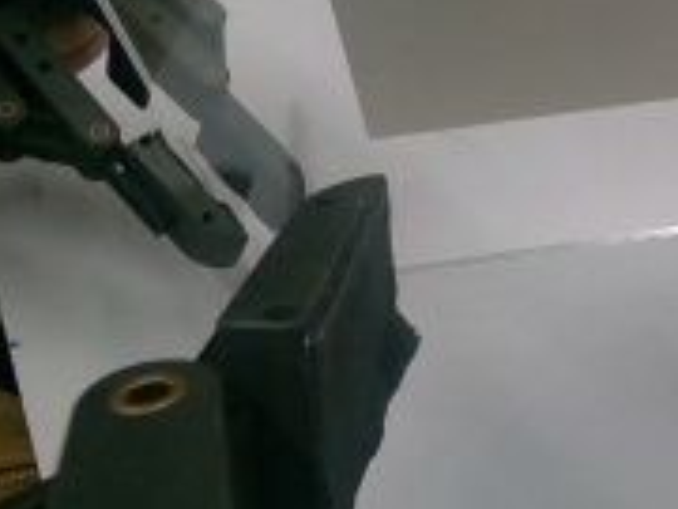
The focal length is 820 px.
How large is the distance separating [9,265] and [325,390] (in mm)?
265

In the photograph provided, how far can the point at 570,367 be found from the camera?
0.227 metres

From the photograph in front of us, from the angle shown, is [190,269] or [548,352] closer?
[548,352]

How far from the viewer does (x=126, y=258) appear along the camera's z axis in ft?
0.996

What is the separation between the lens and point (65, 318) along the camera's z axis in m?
0.288

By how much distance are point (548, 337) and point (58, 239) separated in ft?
0.595

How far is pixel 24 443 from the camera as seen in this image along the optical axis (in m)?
0.330

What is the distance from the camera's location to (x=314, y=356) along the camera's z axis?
0.072 m

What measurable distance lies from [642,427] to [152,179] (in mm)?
147

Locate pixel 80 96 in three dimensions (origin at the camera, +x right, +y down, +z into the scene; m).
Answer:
(-0.067, -0.043, 0.237)

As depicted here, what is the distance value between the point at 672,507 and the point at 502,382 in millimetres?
57

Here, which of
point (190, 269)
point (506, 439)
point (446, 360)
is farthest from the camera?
point (190, 269)

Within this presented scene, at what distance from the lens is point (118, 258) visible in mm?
304

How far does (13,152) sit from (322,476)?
0.195m

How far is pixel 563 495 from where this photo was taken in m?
0.201

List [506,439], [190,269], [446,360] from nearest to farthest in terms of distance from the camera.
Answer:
[506,439]
[446,360]
[190,269]

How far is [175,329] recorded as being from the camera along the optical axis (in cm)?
27.3

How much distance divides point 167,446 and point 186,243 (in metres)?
0.177

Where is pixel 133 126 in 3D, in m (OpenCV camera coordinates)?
(-0.083, -0.055, 0.367)

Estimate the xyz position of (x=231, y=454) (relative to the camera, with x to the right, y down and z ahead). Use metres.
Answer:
(-0.008, 0.015, 0.066)

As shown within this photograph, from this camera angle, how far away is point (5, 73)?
0.785ft
